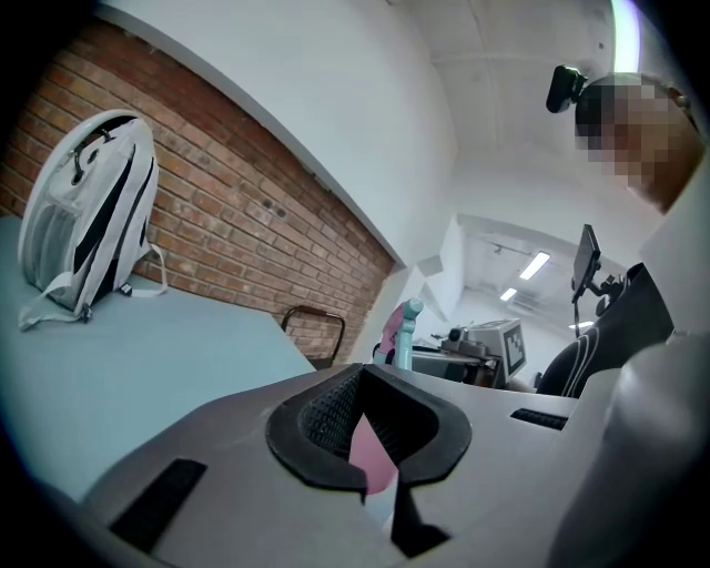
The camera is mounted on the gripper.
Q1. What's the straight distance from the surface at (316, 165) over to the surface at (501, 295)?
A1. The surface at (316, 165) and the surface at (501, 295) are 622.2cm apart.

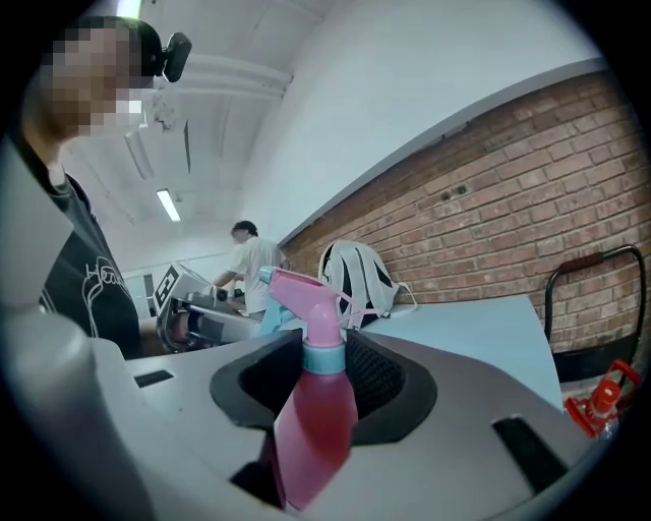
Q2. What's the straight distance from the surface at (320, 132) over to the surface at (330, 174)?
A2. The surface at (320, 132) and the surface at (330, 174) are 31.8cm apart.

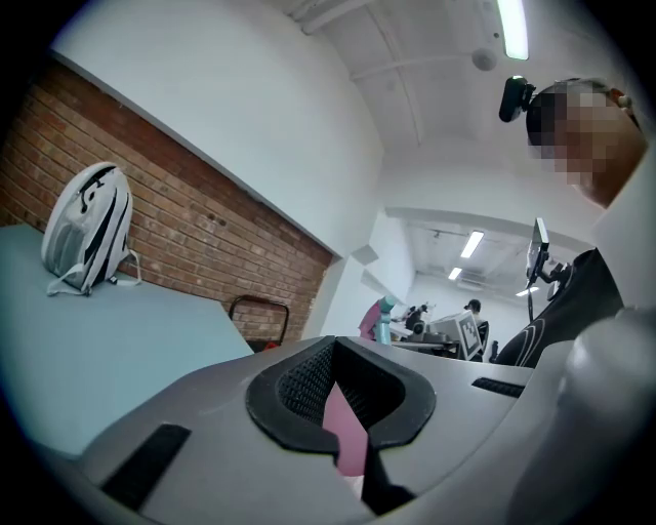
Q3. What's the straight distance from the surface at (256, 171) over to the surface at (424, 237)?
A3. The surface at (256, 171) and the surface at (424, 237) are 397.7cm apart.

